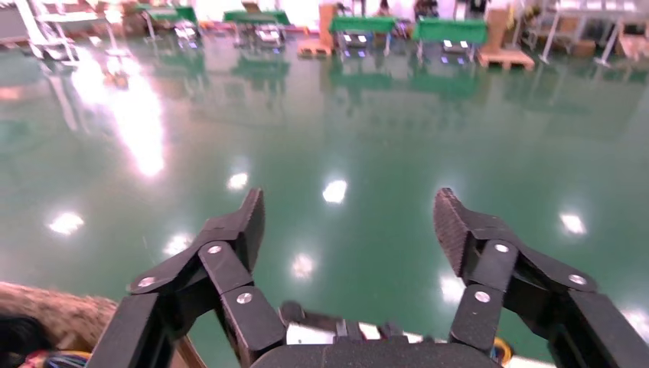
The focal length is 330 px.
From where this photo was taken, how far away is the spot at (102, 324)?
28.2 centimetres or so.
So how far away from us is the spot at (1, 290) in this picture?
The spot at (1, 290) sits about 30.4 centimetres away.
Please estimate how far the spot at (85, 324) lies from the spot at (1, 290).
Somewhere around 9.6 centimetres.
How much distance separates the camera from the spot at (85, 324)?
Looks like 28.4 centimetres.
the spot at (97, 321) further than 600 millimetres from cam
no
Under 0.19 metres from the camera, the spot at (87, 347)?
no
